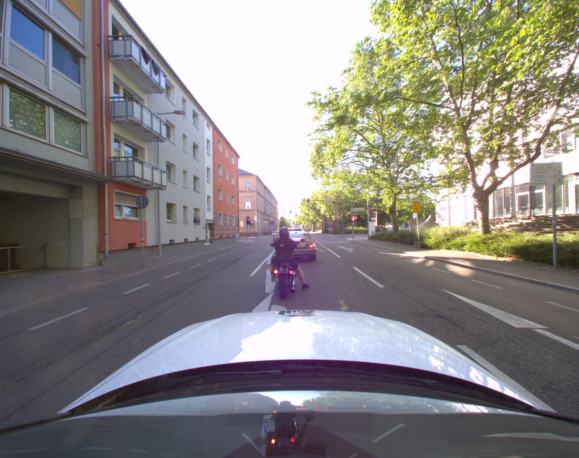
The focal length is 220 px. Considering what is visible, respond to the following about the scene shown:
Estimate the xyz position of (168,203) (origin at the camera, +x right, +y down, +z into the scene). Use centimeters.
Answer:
(-862, -163, 1488)

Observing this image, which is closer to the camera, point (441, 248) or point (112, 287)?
point (112, 287)

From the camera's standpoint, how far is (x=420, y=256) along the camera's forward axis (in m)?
11.8

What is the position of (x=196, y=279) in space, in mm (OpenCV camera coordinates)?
(-3235, 1697, 7196)

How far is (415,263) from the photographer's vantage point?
942 cm

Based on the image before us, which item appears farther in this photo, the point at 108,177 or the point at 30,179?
the point at 108,177

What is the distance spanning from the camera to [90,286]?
21.7 ft

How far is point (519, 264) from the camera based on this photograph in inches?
315

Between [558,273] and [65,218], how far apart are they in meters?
17.8

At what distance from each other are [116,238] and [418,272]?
13.1 metres

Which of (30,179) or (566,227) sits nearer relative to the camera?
(30,179)

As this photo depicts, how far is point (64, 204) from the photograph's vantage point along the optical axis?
9.09 m

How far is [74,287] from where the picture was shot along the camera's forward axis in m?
6.48

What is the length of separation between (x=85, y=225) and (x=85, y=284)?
140 inches

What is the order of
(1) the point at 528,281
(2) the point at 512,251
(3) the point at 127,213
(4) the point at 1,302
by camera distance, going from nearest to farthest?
(4) the point at 1,302 → (1) the point at 528,281 → (2) the point at 512,251 → (3) the point at 127,213

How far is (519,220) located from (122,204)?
2651cm

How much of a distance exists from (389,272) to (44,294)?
10.1m

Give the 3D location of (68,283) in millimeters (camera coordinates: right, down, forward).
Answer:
(-7032, 1728, 6755)

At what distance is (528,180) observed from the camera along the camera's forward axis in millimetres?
7215

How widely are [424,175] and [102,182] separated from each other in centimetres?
2359

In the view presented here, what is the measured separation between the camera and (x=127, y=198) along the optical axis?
37.3 feet

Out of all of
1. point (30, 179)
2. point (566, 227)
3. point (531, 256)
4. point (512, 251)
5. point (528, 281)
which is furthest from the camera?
point (566, 227)

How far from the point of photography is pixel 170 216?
15.3 m
